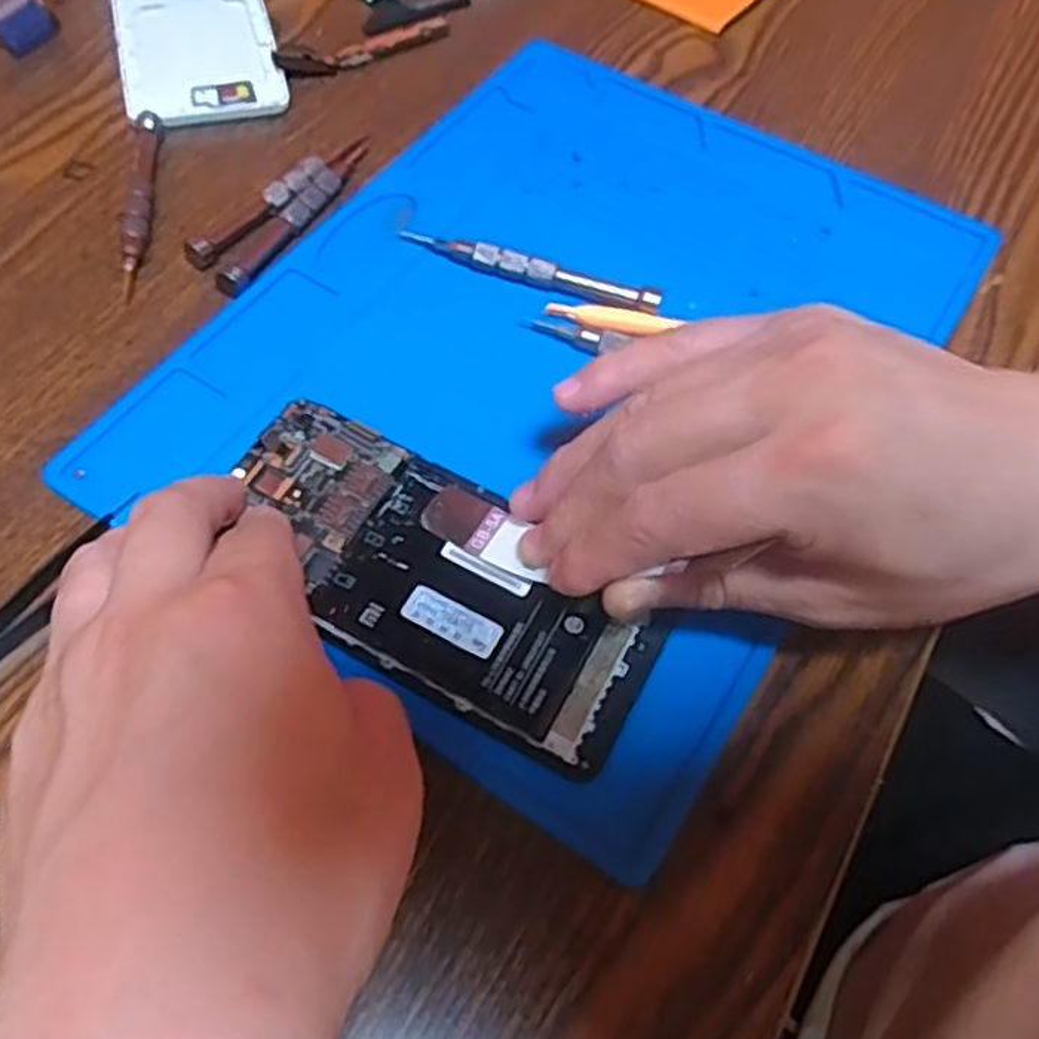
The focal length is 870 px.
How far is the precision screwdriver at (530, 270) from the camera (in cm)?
33.8
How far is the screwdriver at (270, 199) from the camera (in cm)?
35.9
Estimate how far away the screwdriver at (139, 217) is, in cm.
35.4
